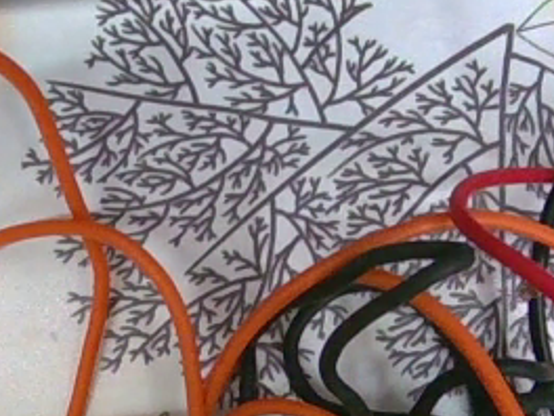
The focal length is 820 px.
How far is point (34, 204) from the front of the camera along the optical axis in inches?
3.82

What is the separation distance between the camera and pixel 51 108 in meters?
0.098

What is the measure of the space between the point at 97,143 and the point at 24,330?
0.024m

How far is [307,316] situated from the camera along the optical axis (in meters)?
0.099

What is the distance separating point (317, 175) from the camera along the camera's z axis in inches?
3.98

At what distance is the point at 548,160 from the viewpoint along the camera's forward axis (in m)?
0.104

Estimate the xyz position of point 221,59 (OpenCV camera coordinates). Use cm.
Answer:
(-0.7, -1.8, 10.0)

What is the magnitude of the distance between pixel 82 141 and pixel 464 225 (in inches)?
1.85

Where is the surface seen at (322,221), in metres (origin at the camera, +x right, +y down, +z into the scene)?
(0.005, 0.002, 0.101)

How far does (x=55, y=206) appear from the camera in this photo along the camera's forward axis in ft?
0.320

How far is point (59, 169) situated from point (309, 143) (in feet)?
0.100

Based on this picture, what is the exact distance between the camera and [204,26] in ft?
0.329

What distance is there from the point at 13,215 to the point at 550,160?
0.217 feet

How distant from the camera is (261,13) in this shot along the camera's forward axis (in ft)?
0.332

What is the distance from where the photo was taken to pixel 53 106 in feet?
0.321

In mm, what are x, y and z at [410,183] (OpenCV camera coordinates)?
(16, -3, 102)

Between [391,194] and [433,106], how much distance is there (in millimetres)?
12
